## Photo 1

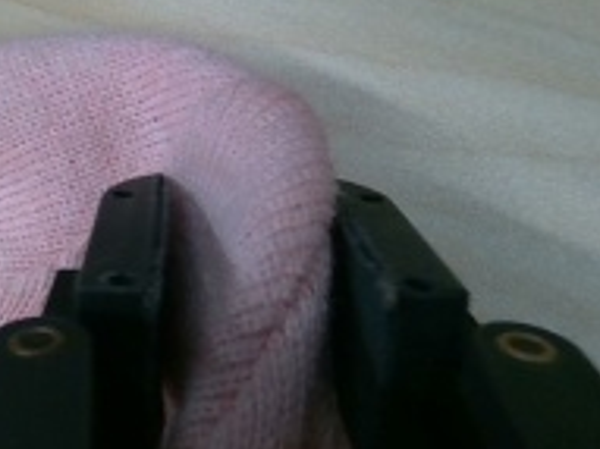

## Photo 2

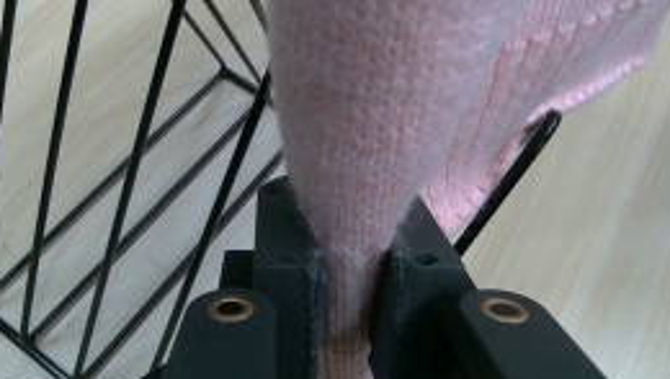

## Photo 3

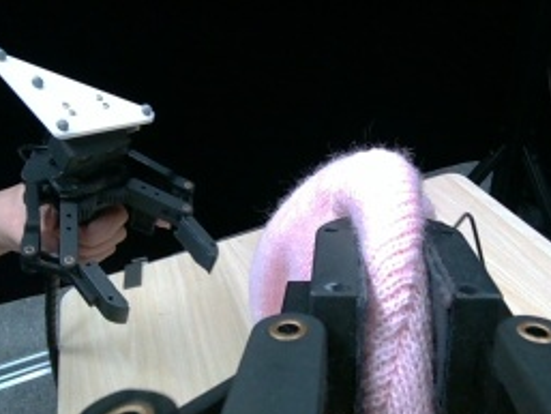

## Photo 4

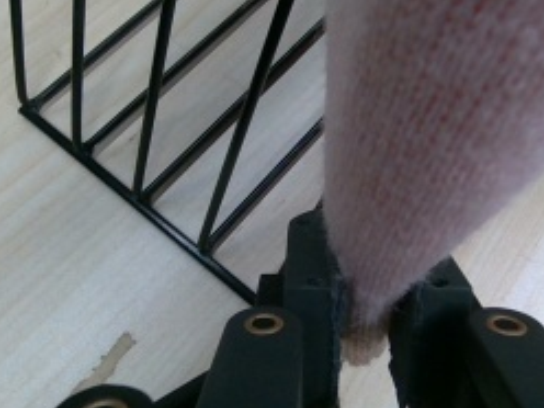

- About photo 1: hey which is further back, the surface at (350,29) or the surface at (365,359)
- the surface at (350,29)
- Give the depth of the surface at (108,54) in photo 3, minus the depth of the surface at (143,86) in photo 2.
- 76.6 centimetres
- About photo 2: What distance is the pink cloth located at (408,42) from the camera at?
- about 6.0 centimetres
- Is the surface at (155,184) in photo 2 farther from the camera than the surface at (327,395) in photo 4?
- yep
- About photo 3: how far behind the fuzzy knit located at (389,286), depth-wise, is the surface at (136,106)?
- about 24.0 centimetres
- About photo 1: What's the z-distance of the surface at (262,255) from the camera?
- about 8.1 centimetres
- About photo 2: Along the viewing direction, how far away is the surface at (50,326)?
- about 25.0 centimetres
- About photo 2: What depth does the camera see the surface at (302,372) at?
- about 8.3 centimetres
